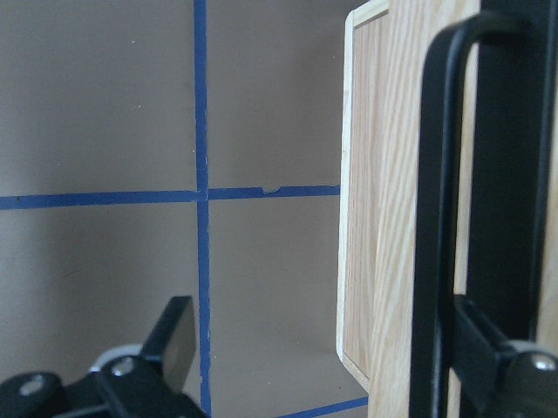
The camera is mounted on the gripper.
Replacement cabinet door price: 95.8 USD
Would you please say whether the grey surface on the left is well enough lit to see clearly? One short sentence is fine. Yes, the grey surface is lit well enough to be seen clearly.
What distance is the handle at 435,218 from the camera at in centimetres? Format: JSON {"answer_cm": 13}
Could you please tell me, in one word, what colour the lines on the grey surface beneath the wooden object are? Blue
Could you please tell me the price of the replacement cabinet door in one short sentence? The replacement cabinet door costs 95.8 USD.
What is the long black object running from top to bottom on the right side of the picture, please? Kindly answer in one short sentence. It is a black handle.
